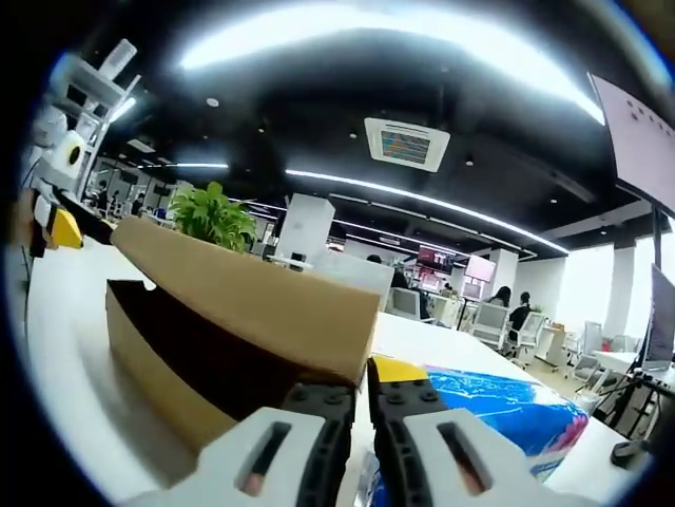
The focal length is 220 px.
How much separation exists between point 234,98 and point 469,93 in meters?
2.789

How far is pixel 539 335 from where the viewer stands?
245.2 cm

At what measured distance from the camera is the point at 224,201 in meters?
0.654

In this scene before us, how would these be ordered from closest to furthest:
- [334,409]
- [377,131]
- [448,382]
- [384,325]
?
1. [334,409]
2. [448,382]
3. [384,325]
4. [377,131]

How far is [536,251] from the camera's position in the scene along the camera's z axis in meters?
4.362

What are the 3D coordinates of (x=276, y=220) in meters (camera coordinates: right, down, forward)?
(-1.918, -0.915, 5.076)

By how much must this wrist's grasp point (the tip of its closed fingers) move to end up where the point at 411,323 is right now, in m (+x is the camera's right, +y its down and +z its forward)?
(0.242, 0.243, 0.829)

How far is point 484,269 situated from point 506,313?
113.8 cm

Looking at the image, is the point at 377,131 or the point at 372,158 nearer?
the point at 377,131

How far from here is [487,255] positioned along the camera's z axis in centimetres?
502.9

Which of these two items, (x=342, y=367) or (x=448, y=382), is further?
(x=448, y=382)

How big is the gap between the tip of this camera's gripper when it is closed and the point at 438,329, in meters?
0.970

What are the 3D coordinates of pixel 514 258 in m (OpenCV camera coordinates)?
(4.143, 0.005, 4.752)

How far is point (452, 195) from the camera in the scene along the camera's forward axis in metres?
3.564

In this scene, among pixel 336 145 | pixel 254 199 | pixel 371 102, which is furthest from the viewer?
pixel 254 199

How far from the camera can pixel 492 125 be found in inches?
67.37

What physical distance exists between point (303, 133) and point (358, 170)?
1181 mm

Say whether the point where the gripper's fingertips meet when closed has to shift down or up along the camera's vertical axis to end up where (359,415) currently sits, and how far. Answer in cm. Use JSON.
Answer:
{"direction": "down", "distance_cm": 14.5}

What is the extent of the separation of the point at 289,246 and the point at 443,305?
3768 millimetres

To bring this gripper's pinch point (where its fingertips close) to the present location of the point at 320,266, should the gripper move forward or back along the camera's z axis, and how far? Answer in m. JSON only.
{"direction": "forward", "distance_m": 1.140}

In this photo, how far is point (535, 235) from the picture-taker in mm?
3758

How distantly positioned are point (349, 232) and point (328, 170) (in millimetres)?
1628

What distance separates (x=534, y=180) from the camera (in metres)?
2.217

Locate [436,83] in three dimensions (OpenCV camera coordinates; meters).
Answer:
(0.738, -1.607, 1.478)

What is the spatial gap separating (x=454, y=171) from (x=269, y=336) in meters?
3.376

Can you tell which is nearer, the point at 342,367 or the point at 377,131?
the point at 342,367

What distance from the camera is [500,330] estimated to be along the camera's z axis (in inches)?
90.46
